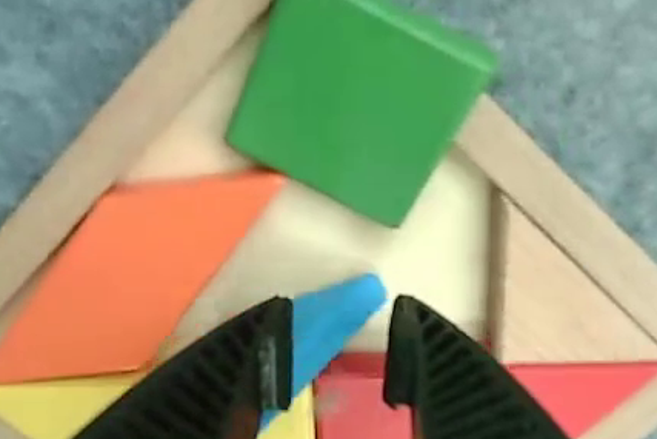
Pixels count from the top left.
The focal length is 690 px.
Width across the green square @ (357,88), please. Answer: ~1.4 inches.
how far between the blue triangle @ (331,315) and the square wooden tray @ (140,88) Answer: ~2.1 inches.
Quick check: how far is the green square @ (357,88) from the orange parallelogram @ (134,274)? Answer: ~2.2 inches.
